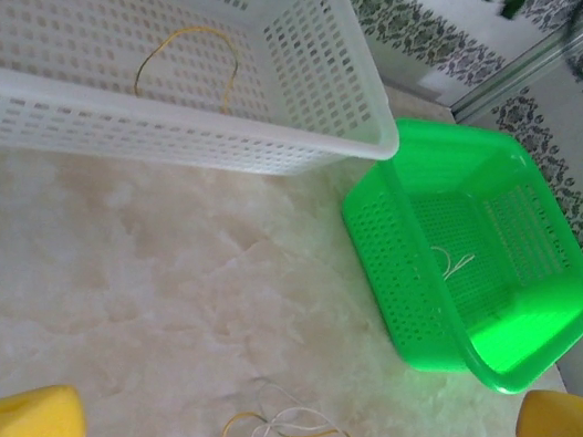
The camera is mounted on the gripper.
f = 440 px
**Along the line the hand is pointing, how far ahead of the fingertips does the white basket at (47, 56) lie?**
10.6 inches.

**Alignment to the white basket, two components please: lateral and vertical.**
7.2 inches to the left; 2.4 inches up.

